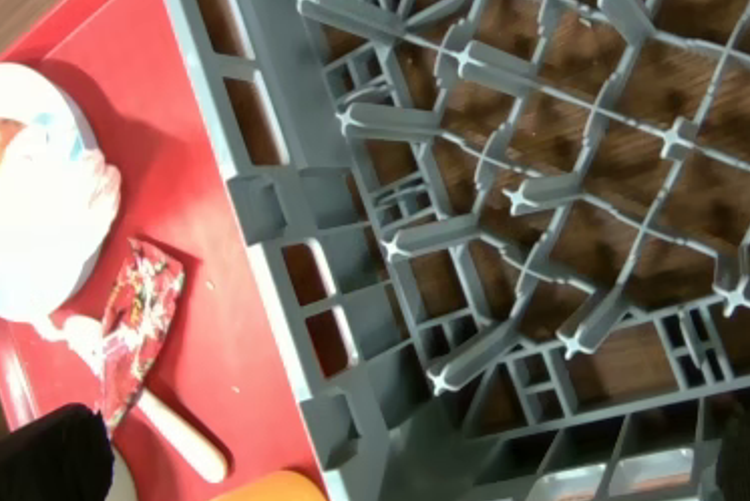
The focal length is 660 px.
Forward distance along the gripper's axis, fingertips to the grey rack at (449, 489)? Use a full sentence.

The forward offset of the grey rack from the gripper's fingertips along the gripper's axis is 12.8 cm.

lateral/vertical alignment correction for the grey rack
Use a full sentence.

The lateral and vertical move bringing the gripper in line with the grey rack is 1.6 cm right and 15.6 cm down.

